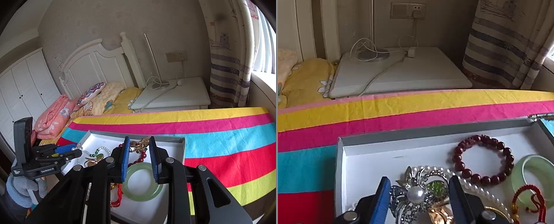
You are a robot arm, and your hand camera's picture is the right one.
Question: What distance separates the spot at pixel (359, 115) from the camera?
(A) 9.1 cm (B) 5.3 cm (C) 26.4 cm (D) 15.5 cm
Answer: (C) 26.4 cm

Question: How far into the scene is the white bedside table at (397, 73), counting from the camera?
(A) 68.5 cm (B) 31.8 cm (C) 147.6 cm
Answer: (A) 68.5 cm

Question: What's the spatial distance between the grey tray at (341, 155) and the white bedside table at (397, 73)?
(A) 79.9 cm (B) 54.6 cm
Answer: (B) 54.6 cm

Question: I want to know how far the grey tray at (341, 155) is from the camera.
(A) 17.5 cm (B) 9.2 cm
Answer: (A) 17.5 cm

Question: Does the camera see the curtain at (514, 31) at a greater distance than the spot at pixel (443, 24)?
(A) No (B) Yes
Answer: (A) No

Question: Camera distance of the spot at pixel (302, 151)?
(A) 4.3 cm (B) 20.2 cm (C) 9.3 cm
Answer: (B) 20.2 cm

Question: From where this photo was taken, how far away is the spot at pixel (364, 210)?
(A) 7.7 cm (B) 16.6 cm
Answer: (A) 7.7 cm

